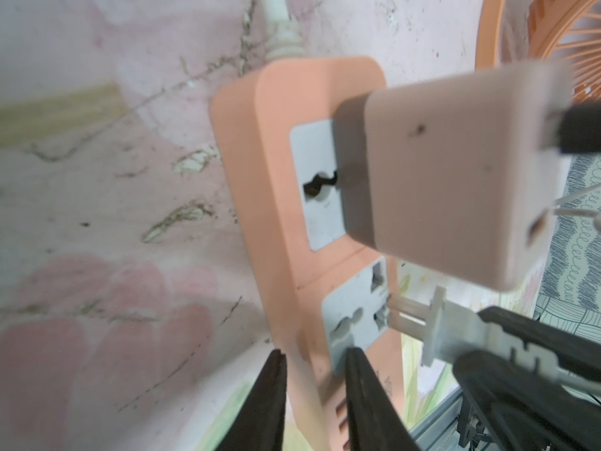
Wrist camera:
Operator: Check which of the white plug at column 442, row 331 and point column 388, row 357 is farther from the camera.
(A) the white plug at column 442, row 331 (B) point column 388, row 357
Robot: (B)
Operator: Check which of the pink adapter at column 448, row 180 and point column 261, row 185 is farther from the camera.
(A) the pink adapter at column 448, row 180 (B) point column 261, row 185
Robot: (B)
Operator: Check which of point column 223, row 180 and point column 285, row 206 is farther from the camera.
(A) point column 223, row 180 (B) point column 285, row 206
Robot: (A)
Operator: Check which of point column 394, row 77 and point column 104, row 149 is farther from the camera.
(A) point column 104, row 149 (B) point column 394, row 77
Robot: (B)
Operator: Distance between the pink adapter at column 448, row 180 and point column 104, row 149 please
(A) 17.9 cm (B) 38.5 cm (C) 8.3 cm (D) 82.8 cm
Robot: (C)
